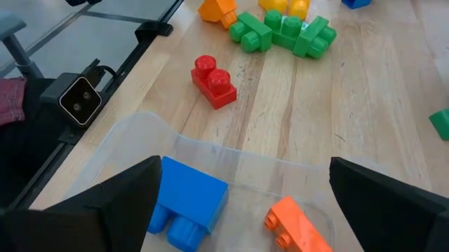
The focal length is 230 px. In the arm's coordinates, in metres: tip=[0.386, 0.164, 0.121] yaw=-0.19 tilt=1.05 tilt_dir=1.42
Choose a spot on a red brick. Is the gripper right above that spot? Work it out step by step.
Red brick: pixel (214, 81)
Going straight down, the gripper lands at: (245, 232)
Gap right in the image ~ -0.028 m
Gap up in the image ~ 0.150 m
Image right, in the arm's axes = (cos(yaw), sin(yaw)) = (cos(-0.19), sin(-0.19)) = (0.982, -0.189)
Image up, in the arm's axes = (-sin(yaw), cos(yaw)) = (0.189, 0.982)
Move = gap right * image right + gap up * image up = -0.028 * (0.982, -0.189) + 0.150 * (0.189, 0.982) = (0.001, 0.153) m
Goal = tip + move = (0.386, 0.164) + (0.001, 0.153) = (0.387, 0.317) m
Distance to move = sqrt(0.001**2 + 0.153**2) = 0.153 m
Lined up (within 0.02 m)? 0.153 >= 0.02, so no
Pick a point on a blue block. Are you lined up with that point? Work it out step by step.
Blue block: pixel (186, 202)
Going straight down, the gripper lands at: (245, 232)
Gap right in the image ~ -0.046 m
Gap up in the image ~ 0.011 m
Image right, in the arm's axes = (cos(yaw), sin(yaw)) = (cos(-0.19), sin(-0.19)) = (0.982, -0.189)
Image up, in the arm's axes = (-sin(yaw), cos(yaw)) = (0.189, 0.982)
Move = gap right * image right + gap up * image up = -0.046 * (0.982, -0.189) + 0.011 * (0.189, 0.982) = (-0.043, 0.019) m
Goal = tip + move = (0.386, 0.164) + (-0.043, 0.019) = (0.343, 0.183) m
Distance to move = sqrt((-0.043)**2 + 0.019**2) = 0.047 m
Lined up (within 0.02 m)? 0.047 >= 0.02, so no
